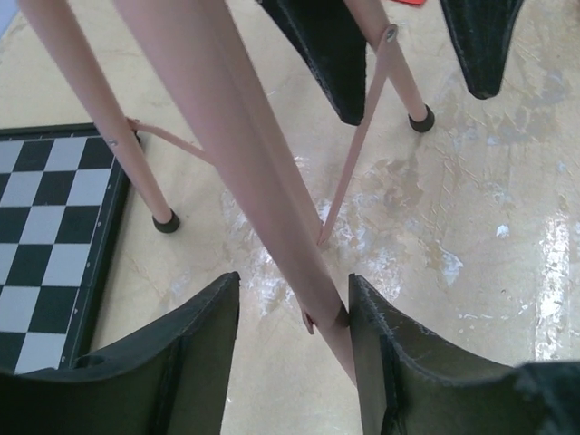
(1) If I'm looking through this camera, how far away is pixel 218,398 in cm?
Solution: The camera sees pixel 218,398 at a depth of 11.5 cm.
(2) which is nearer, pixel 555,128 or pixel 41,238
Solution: Of pixel 41,238 and pixel 555,128, the one nearer the lens is pixel 555,128.
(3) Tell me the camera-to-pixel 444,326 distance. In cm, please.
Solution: The depth of pixel 444,326 is 26.3 cm.
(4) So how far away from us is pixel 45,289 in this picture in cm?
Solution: In camera coordinates, pixel 45,289 has a depth of 32.4 cm.
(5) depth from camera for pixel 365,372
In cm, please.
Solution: In camera coordinates, pixel 365,372 has a depth of 10.2 cm.
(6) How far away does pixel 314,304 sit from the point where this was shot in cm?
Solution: The camera is separated from pixel 314,304 by 12.0 cm.
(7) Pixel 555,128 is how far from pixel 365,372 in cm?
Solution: distance from pixel 365,372 to pixel 555,128 is roughly 29.6 cm
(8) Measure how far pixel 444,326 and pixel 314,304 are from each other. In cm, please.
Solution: The actual distance between pixel 444,326 and pixel 314,304 is close to 18.2 cm.
